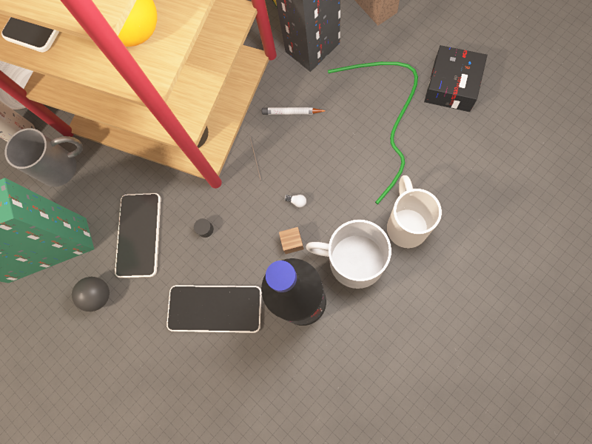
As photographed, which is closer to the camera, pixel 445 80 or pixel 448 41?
pixel 445 80

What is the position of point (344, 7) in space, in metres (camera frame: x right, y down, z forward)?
(0.092, -0.408, 0.889)

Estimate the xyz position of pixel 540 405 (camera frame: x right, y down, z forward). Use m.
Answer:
(0.360, 0.270, 0.688)

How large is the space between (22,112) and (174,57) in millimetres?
488

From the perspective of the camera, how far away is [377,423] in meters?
0.701

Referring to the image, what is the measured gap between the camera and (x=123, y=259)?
79.3cm

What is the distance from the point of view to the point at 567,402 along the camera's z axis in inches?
26.98

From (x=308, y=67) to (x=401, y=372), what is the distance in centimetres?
54.8

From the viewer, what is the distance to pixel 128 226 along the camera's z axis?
80.8 cm

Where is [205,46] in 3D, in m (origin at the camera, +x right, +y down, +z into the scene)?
(-0.142, -0.276, 0.732)

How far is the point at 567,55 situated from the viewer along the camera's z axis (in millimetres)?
824

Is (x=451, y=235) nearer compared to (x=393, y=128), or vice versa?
(x=451, y=235)

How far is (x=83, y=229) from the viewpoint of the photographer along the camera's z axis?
2.615 ft

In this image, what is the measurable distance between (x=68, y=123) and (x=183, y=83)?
0.992 feet

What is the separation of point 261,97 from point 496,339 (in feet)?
1.866

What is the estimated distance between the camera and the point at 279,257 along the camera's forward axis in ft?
2.553

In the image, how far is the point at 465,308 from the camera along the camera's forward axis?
0.731m

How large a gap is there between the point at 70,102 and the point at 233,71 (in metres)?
0.288

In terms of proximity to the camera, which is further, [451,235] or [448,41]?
[448,41]

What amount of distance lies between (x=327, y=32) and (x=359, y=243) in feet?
1.206

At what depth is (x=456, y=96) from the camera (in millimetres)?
779
